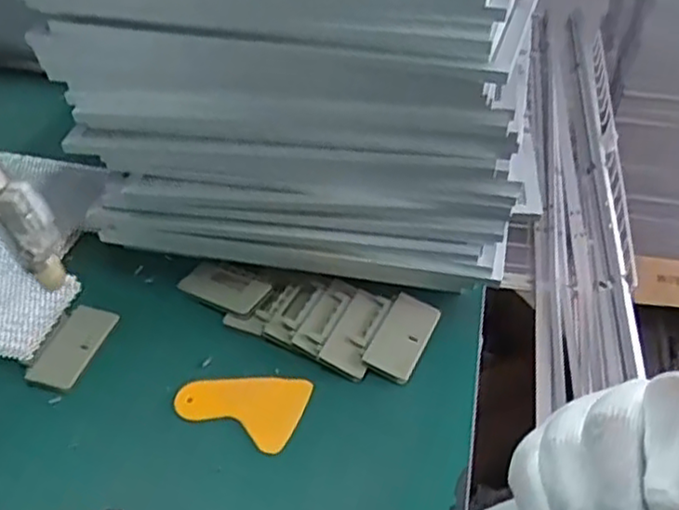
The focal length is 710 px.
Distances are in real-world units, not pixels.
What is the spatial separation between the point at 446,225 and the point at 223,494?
0.870 ft

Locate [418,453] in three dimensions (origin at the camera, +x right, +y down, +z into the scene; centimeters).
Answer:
(5.9, 15.0, 53.4)

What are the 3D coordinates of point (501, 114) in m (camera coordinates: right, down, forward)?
(0.111, -0.096, 0.485)

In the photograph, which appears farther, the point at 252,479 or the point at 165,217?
the point at 165,217

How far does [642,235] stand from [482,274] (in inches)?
49.41

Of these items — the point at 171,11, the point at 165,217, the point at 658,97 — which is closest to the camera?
the point at 171,11

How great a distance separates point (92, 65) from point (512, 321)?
845mm

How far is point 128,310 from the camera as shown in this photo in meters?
0.644

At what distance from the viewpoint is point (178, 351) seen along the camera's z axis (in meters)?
0.612

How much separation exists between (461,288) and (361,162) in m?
0.143

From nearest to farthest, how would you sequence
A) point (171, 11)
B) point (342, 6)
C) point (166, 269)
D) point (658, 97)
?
point (342, 6)
point (171, 11)
point (166, 269)
point (658, 97)

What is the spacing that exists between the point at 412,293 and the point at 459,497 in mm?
189

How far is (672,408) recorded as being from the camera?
25.2cm

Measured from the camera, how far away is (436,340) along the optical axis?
23.47 inches

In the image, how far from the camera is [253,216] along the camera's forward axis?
0.585 metres

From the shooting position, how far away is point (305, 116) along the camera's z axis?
1.696 feet

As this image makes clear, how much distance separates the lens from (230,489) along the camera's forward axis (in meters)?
0.516

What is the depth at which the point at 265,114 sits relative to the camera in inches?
20.59

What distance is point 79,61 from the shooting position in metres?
0.515

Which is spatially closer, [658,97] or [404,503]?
[404,503]

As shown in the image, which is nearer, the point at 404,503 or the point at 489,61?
the point at 489,61

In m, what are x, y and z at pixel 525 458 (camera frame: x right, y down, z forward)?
(0.078, 0.085, 0.295)

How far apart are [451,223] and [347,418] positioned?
0.573ft
